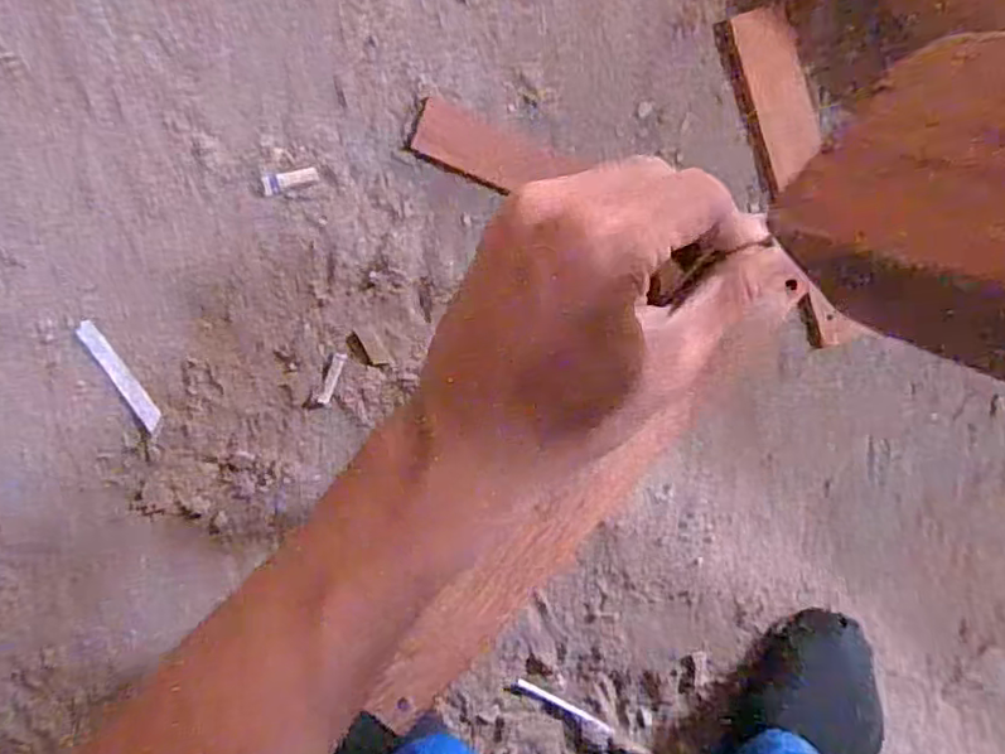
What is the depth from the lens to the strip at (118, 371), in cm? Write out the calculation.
Opposite edges: (79, 324), (158, 430)
Actual size across the view ~ 8.1 cm
Size in the image = sqrt((158 - 79)**2 + (430 - 324)**2) = 132 px
Focal length ~ 760 px
Distance = focal length * actual size / size in the image = 760 * 8.1 / 132 = 46.6 cm
